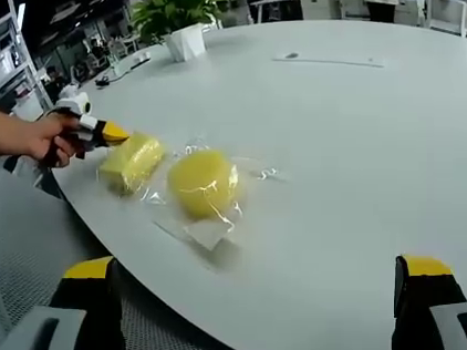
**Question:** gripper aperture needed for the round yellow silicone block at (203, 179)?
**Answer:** About 2.8 inches

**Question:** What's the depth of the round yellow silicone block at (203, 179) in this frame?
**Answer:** About 9.4 inches

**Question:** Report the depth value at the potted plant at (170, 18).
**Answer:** About 25.7 inches

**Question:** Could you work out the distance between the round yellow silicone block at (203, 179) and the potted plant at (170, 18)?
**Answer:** About 27.2 inches

